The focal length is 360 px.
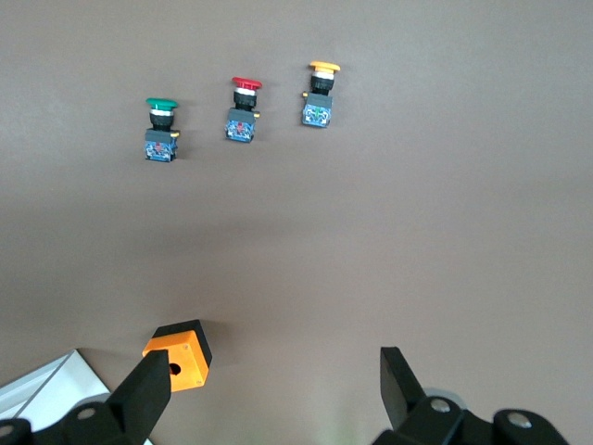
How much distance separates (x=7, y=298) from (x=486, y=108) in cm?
76.1

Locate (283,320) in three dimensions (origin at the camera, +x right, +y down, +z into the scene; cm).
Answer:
(-2.4, 15.5, 57.6)

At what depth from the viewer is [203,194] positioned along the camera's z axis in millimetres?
511

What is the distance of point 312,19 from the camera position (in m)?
0.45

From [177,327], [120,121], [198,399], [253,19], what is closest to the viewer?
[253,19]

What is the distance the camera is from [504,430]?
92 millimetres

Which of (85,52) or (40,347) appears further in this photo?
(40,347)

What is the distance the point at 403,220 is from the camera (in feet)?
1.74

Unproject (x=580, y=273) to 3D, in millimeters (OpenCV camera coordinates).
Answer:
(447, 79, 563)

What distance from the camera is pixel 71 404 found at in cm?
52.7

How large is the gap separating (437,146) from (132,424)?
487mm

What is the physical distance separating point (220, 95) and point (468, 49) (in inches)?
12.88

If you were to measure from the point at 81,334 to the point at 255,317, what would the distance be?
0.28 m

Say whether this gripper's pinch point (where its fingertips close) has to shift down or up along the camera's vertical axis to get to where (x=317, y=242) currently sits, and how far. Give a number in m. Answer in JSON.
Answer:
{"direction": "up", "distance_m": 0.032}

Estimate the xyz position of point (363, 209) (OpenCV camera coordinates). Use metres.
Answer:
(0.095, -0.022, 0.523)

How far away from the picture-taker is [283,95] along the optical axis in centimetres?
47.2

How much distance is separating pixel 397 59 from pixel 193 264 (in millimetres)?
406

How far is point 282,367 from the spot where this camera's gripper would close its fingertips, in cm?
47.7

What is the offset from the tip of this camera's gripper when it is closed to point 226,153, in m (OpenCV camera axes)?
(-0.089, -0.157, 0.331)

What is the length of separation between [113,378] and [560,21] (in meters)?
0.84

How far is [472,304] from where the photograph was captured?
576 millimetres

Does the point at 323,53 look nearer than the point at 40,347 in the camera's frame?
Yes

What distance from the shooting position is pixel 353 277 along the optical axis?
0.56m

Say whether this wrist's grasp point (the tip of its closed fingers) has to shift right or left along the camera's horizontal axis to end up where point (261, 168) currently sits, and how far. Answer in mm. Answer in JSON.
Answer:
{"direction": "left", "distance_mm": 41}

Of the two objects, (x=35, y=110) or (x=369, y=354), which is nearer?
(x=35, y=110)

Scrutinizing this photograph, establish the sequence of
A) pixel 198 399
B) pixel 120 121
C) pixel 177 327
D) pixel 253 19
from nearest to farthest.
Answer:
pixel 253 19 → pixel 120 121 → pixel 177 327 → pixel 198 399

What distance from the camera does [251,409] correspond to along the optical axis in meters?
0.63
